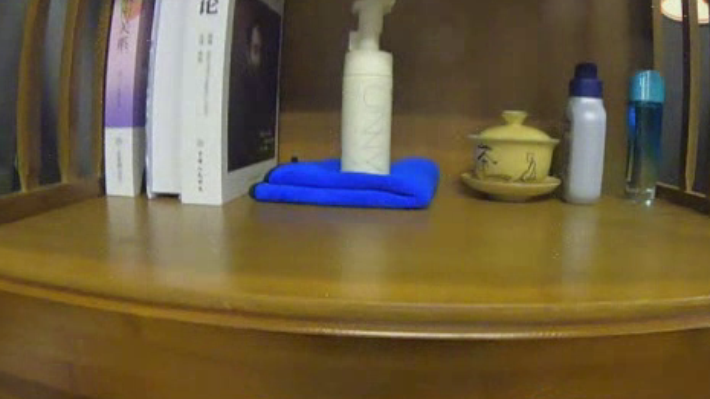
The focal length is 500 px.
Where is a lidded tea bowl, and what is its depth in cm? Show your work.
Location: (512, 153)
Edges: (472, 155), (553, 155)
Apparent span = 553 - 472 = 81 px
Real span ~ 6.8 cm
Distance from the camera = focal length * real span / apparent span = 500 * 6.8 / 81 = 42.0 cm
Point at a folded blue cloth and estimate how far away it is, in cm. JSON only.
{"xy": [348, 182], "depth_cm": 37.6}
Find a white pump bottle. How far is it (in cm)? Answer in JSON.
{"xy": [367, 92], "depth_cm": 40.5}
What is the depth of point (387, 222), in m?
0.324
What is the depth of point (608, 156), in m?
0.513
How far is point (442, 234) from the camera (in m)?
0.294
